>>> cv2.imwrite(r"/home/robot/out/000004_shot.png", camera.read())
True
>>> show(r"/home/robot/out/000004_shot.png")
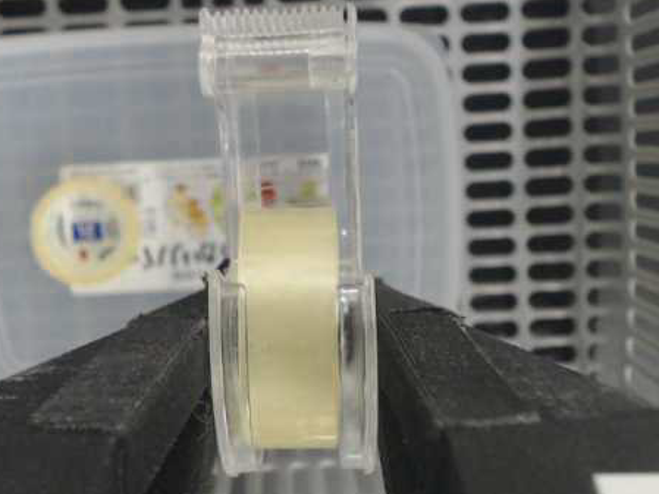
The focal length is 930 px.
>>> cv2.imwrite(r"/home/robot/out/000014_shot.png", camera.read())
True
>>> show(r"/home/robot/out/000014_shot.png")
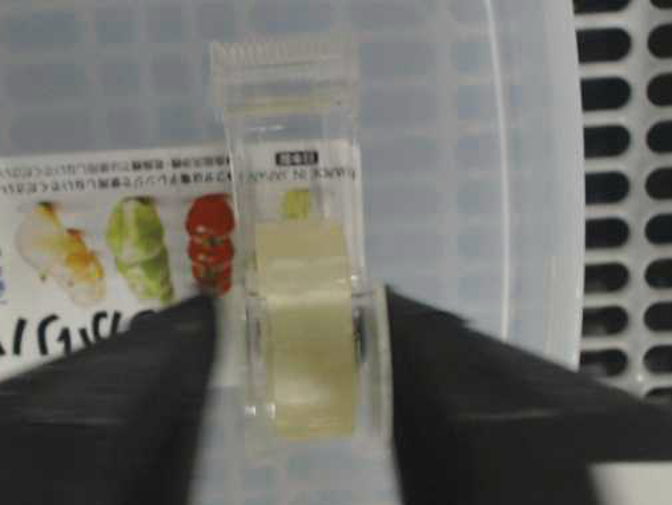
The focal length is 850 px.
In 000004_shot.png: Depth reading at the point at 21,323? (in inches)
about 15.5 inches
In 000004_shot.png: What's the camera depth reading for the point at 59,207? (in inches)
about 14.9 inches
